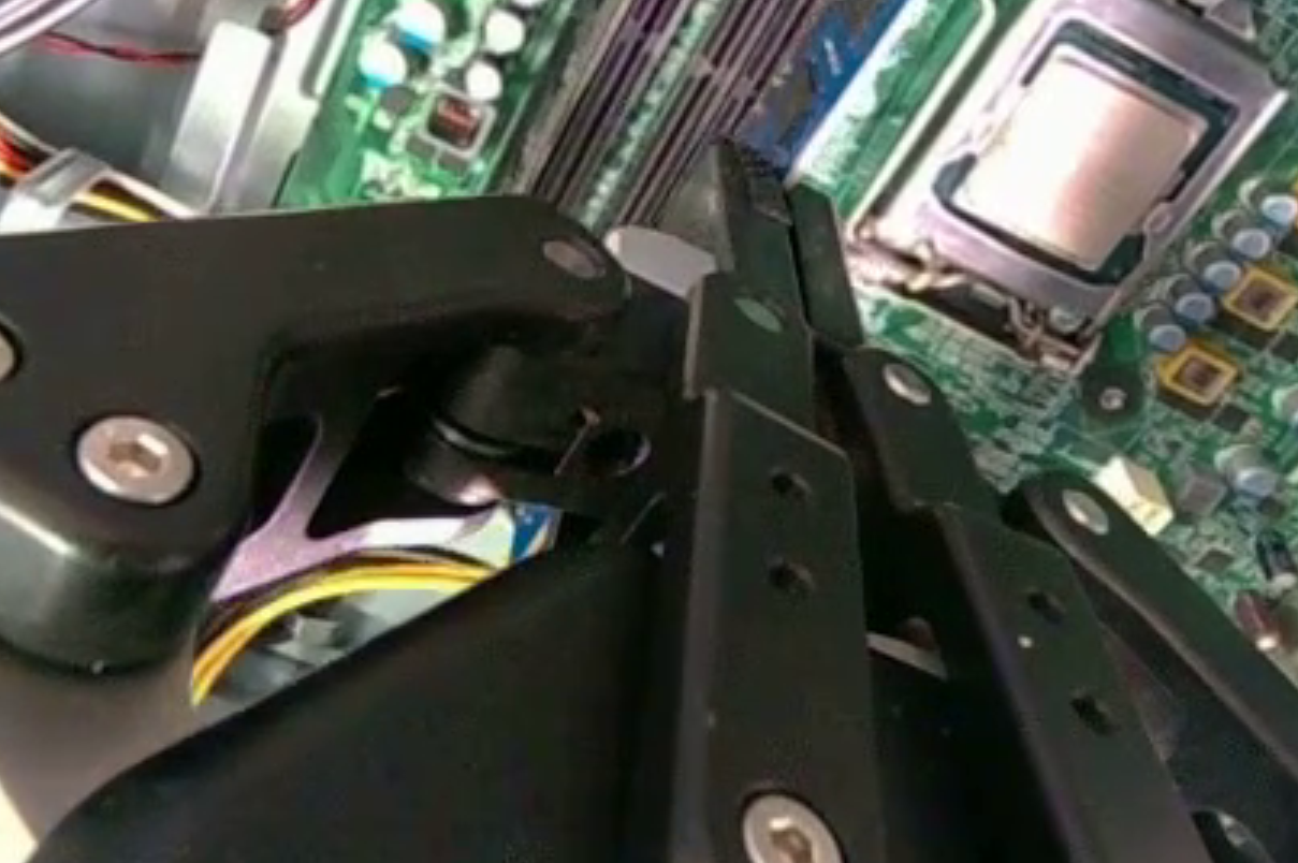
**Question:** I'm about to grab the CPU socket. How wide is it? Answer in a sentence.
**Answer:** My estimate is 64 millimetres.

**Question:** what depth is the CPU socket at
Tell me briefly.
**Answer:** Somewhere near 209 millimetres.

